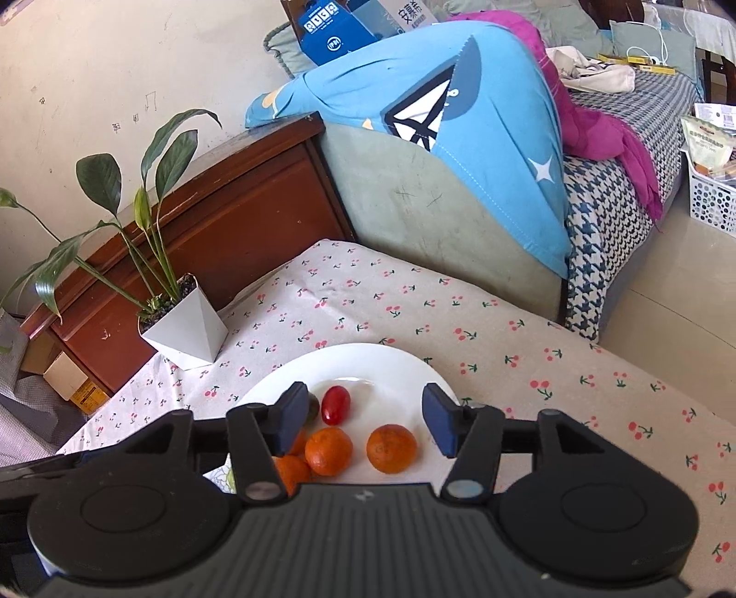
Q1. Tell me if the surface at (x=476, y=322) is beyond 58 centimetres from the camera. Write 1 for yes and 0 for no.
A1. 0

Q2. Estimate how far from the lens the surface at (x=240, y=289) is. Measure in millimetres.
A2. 461 millimetres, roughly.

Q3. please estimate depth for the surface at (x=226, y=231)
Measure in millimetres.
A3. Looks like 417 millimetres.

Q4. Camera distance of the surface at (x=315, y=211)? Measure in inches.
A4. About 18.8 inches from the camera.

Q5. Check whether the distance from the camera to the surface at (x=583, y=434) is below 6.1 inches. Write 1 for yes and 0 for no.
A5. 1

